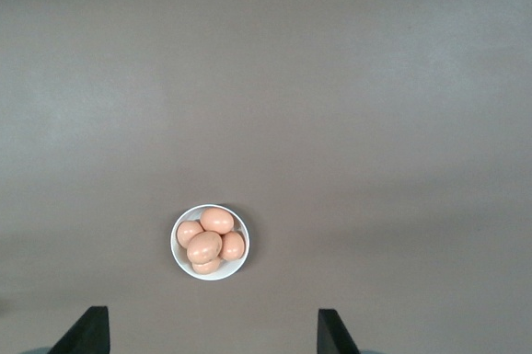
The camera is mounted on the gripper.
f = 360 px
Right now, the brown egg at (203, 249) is 0.353 m from the gripper tips.
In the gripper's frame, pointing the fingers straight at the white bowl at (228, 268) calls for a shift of 0.002 m left and 0.109 m down.
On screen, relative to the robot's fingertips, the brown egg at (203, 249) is higher.
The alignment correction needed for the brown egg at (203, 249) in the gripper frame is 0.037 m left and 0.070 m down.
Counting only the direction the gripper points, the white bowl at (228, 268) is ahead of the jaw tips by 0.374 m.
